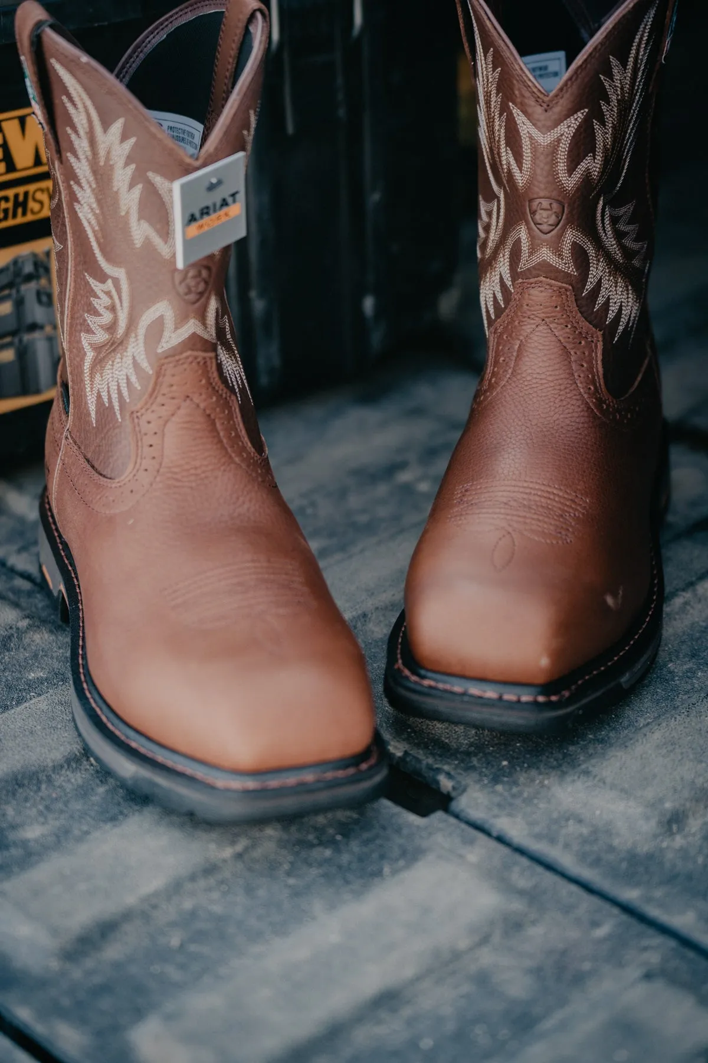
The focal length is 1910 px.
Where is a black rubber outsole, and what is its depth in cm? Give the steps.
Pixel: (176, 766)
Opposite edges: (39, 556), (304, 814)
Apparent size = √((304 − 39)² + (814 − 556)²) = 370 px
Real size ≈ 19.1 cm
Depth = focal length × real size ÷ apparent size = 1910 × 19.1 ÷ 370 = 98.6 cm
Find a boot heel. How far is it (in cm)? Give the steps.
Pixel: (52, 576)
Opposite edges: (39, 525), (66, 623)
Apparent size = √((66 − 39)² + (623 − 525)²) = 102 px
Real size ≈ 6.2 cm
Depth = focal length × real size ÷ apparent size = 1910 × 6.2 ÷ 102 = 116.1 cm
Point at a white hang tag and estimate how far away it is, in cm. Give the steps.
Pixel: (209, 208)
Opposite edges: (182, 268), (239, 151)
Apparent size = √((239 − 182)² + (268 − 151)²) = 130 px
Real size ≈ 6.8 cm
Depth = focal length × real size ÷ apparent size = 1910 × 6.8 ÷ 130 = 99.9 cm
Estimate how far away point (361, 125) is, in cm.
145.0
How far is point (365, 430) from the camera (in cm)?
146.7
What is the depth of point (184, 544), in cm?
103.9
